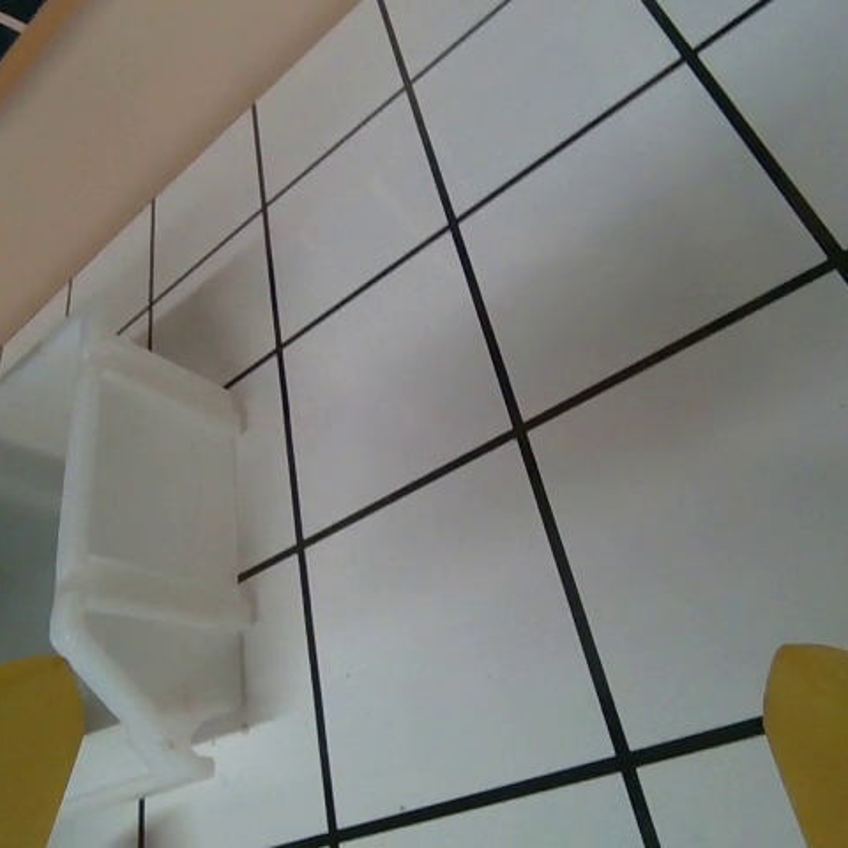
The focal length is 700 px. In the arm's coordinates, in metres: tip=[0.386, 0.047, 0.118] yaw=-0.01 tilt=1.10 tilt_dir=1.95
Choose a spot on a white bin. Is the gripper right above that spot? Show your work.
White bin: at (87, 472)
Going straight down, the gripper lands at: (682, 740)
Offset right in the image ≈ -0.160 m
Offset up in the image ≈ 0.091 m
Image right, in the arm's axes = (cos(yaw), sin(yaw)) = (cos(-0.01), sin(-0.01)) = (1.000, -0.010)
Image up, in the arm's axes = (-sin(yaw), cos(yaw)) = (0.010, 1.000)
Move = offset right · image right + offset up · image up = -0.160 · (1.000, -0.010) + 0.091 · (0.010, 1.000) = (-0.159, 0.093) m
Target = tip + move = (0.386, 0.047) + (-0.159, 0.093) = (0.227, 0.140) m
Distance to move = √((-0.159)² + 0.093²) = 0.184 m
Lined up (within 0.02 m)? 0.184 ≥ 0.02, so no
